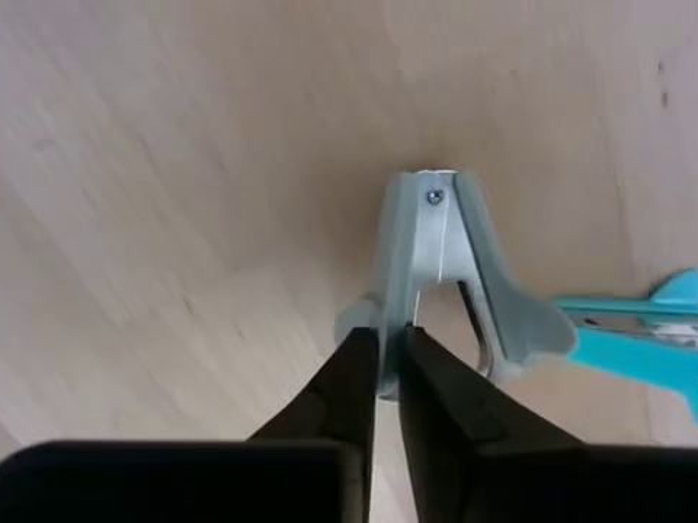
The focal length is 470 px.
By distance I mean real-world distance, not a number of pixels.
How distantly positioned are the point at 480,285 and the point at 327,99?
0.184 feet

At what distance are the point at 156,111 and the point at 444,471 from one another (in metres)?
0.095

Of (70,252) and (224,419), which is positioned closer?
(70,252)

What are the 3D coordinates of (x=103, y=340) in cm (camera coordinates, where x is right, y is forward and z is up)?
(-6.7, 12.7, -2.2)

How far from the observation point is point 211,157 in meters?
0.111

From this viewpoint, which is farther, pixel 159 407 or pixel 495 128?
pixel 159 407

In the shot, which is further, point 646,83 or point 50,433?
point 50,433

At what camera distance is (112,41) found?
0.100 meters

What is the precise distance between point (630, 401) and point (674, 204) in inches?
2.72

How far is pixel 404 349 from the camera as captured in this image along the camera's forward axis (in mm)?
92

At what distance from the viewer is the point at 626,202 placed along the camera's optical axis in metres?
0.128

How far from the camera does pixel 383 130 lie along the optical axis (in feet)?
0.373

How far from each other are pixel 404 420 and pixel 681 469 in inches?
2.34

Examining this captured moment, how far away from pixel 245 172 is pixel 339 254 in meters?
0.032

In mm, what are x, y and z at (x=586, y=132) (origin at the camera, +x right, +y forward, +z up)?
(60, 120, 32)

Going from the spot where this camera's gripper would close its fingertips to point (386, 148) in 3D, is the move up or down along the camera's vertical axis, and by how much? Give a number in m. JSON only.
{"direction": "up", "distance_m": 0.048}

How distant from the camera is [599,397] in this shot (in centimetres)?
15.6

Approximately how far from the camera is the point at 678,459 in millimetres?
35

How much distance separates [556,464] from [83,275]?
0.118 m

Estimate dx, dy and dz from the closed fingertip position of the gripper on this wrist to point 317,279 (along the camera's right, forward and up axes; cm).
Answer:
(-1.6, 1.8, 1.5)

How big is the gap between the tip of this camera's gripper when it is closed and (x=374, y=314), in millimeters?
8

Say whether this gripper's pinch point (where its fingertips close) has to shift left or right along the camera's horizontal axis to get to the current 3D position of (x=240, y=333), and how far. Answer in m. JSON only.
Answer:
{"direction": "left", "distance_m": 0.038}

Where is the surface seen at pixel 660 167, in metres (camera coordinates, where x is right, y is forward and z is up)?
(0.083, 0.126, 0.025)

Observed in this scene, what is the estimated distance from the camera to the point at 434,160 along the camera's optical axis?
11.8 centimetres

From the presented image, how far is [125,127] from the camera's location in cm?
10.6
